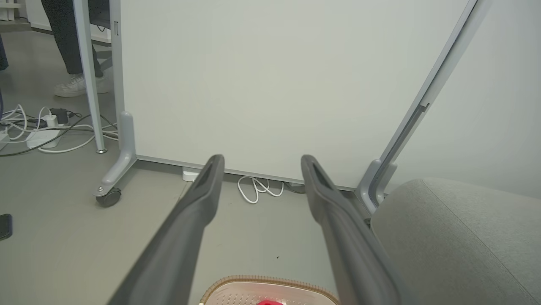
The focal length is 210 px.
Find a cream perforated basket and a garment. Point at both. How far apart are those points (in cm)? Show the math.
Cream perforated basket: at (239, 289), depth ≈ 40.6 cm
Garment: at (66, 37), depth ≈ 103.4 cm
Offset in the image plane ≈ 134.7 cm
Depth offset = 103.4 − 40.6 = 62.8 cm
Straight-line distance = √(offset in the image plane² + depth offset²) = √(134.7² + 62.8²) = 148.6 cm
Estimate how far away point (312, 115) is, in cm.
71.7
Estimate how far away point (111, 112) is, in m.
1.122
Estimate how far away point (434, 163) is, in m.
0.856
